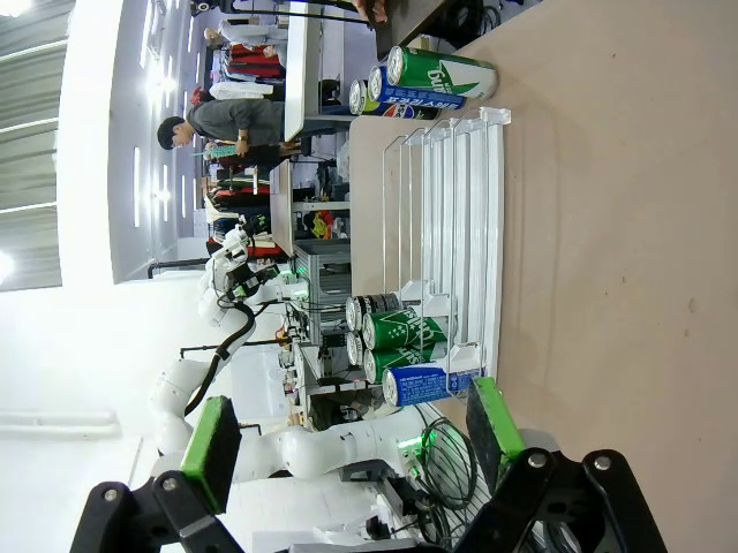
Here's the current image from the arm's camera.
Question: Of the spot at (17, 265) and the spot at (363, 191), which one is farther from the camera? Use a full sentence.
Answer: Comparing how far the spot at (363, 191) and the spot at (17, 265) are from the camera, the farther is the spot at (17, 265).

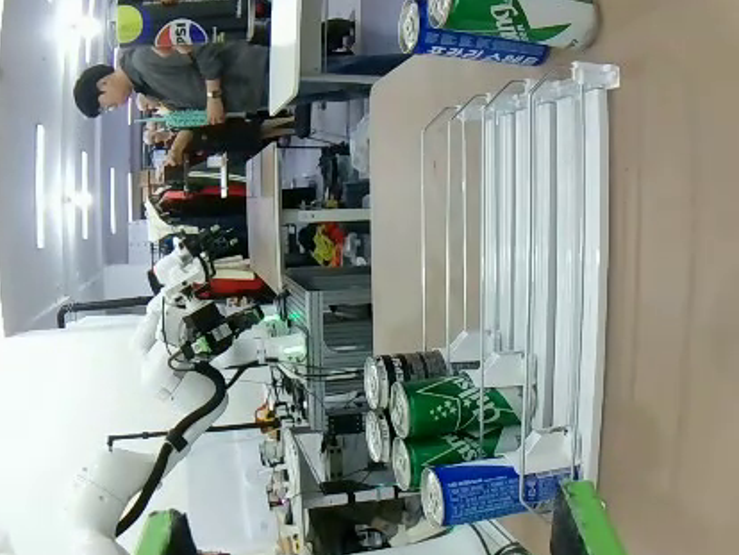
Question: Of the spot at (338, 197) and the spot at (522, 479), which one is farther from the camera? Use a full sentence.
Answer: Comparing how far the spot at (522, 479) and the spot at (338, 197) are from the camera, the farther is the spot at (338, 197).

